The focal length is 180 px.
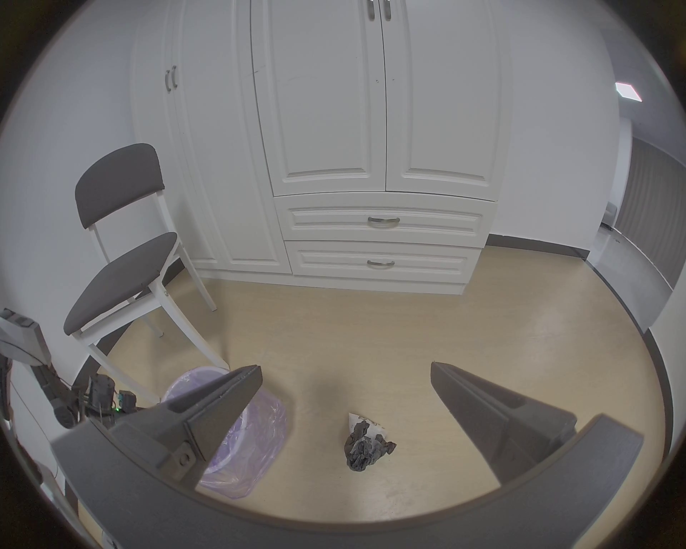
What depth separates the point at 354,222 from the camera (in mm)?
643

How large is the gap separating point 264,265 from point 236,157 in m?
0.488

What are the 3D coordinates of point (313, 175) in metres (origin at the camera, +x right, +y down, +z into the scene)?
(-0.097, -0.331, 0.569)

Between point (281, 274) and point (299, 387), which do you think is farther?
point (281, 274)

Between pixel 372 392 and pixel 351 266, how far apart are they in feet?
1.584

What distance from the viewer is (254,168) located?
1.880 feet

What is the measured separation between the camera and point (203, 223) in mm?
750

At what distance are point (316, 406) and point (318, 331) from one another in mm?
277

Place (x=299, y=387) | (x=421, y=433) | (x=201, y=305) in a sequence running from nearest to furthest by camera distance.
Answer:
1. (x=421, y=433)
2. (x=299, y=387)
3. (x=201, y=305)

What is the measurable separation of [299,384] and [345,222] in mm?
568

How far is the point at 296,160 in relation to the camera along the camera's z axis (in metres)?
0.543

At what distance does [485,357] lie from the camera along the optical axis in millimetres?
529

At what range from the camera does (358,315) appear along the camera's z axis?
0.748 metres

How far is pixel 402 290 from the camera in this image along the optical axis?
2.687ft

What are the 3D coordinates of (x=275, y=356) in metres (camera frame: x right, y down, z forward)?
(-0.240, 0.291, 0.609)

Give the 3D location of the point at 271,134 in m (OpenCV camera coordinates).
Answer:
(-0.233, -0.459, 0.494)

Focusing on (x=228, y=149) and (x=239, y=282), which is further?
(x=239, y=282)

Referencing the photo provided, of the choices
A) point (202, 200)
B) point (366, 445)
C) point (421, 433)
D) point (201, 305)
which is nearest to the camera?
point (366, 445)

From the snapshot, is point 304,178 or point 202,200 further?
point 202,200

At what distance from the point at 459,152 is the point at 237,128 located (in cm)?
73.5

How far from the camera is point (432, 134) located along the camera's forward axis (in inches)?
17.01

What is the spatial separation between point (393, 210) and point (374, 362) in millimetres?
510

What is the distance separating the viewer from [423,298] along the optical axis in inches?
31.20
